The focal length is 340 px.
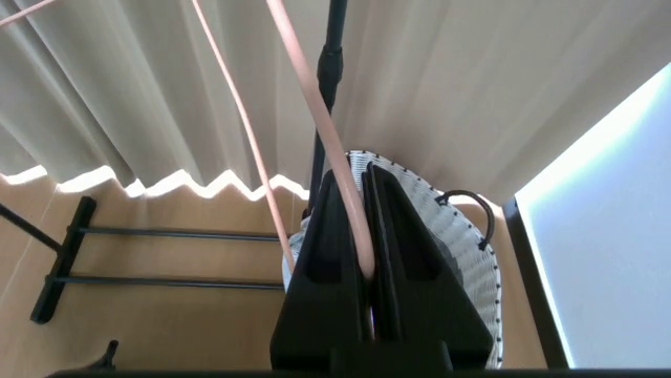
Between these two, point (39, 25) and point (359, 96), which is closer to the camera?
point (39, 25)

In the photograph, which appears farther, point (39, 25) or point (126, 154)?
point (126, 154)

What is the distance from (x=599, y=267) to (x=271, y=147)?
961 mm

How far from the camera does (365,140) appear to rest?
1058 mm

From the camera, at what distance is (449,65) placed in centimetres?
83.0

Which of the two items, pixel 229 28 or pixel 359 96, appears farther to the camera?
pixel 359 96

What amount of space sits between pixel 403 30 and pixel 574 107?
1.660ft

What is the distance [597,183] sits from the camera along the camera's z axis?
89.3 centimetres

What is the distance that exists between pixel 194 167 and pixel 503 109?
0.923 m

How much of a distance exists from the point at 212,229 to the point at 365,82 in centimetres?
65.0

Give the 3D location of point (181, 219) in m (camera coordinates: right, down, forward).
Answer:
(-0.489, 0.090, 1.089)

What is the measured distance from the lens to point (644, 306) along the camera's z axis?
0.792 meters

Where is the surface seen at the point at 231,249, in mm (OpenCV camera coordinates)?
(-323, 179, 1063)

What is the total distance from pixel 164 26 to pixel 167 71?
4.57 inches

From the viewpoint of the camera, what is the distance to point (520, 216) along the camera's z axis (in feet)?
3.801

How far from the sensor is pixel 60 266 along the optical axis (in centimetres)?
97.0

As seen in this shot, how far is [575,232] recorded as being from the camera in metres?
0.957

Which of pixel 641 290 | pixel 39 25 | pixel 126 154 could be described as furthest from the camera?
pixel 126 154

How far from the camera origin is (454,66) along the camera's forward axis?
2.723 ft

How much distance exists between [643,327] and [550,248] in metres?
0.285

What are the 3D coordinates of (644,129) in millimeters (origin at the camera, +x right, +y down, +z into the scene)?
(713, -144, 783)

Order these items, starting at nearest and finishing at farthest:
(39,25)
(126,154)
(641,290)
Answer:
1. (39,25)
2. (641,290)
3. (126,154)

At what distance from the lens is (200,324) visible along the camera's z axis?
37.58 inches
